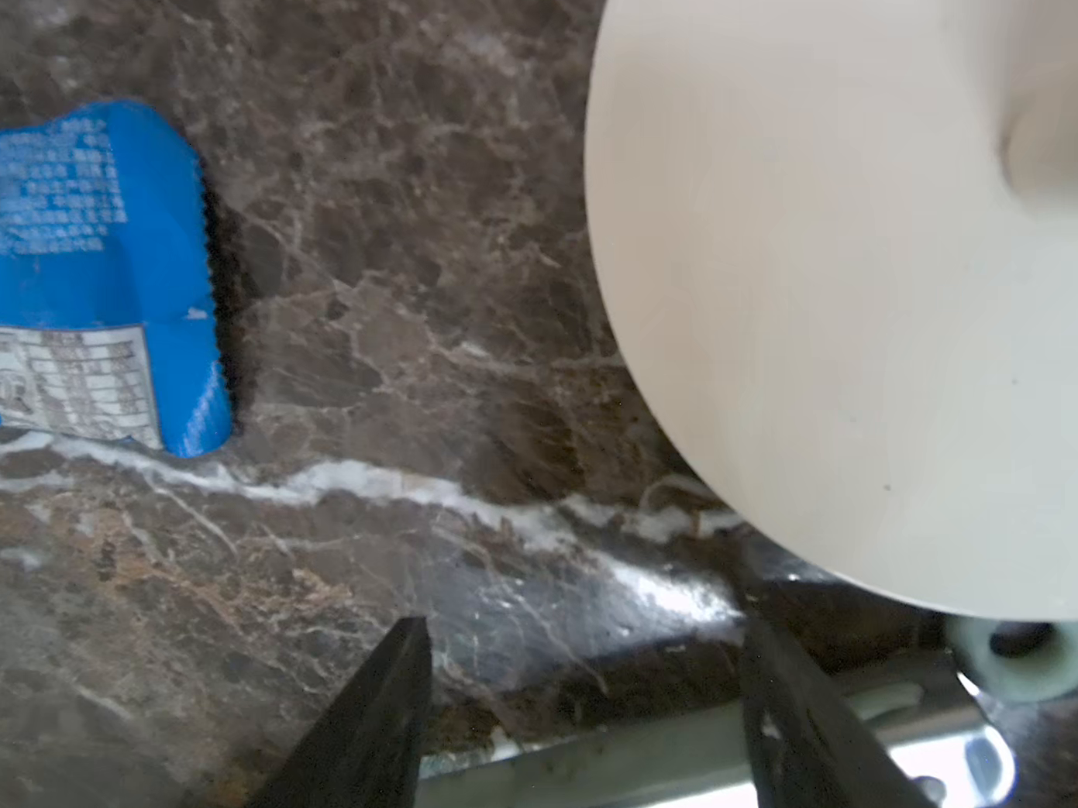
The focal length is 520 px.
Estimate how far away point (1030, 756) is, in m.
0.101
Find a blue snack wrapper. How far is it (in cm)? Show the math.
Position in the image: (29, 290)
Edges: (38, 127), (38, 428)
Apparent span = 428 − 127 = 301 px
Physical span ≈ 5.5 cm
Depth = focal length × physical span ÷ apparent span = 520 × 5.5 ÷ 301 = 9.5 cm
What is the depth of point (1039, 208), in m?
0.077
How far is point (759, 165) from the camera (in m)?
0.082
